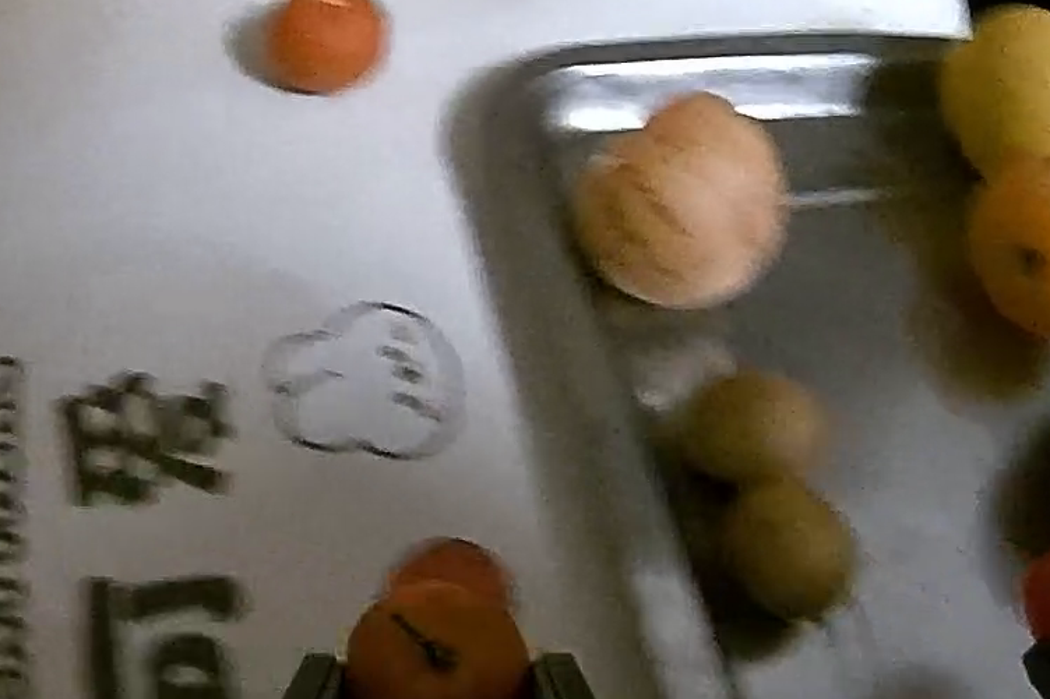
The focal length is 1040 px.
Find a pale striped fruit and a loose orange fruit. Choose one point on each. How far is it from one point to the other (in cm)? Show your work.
Pale striped fruit: at (679, 218), depth: about 21.1 cm
Loose orange fruit: at (327, 32), depth: about 25.7 cm
Difference across the image: about 9.9 cm
Depth difference = 25.7 - 21.1 = 4.6 cm
Total distance = sqrt(difference across the image^2 + depth difference^2) = sqrt(9.9^2 + 4.6^2) = 10.9 cm
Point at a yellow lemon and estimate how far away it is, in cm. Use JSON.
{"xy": [1038, 89], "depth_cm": 23.9}
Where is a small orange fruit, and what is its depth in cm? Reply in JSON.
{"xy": [433, 678], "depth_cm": 14.2}
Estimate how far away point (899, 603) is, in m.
0.212
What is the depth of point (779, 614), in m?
0.197
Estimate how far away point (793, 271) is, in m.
0.256
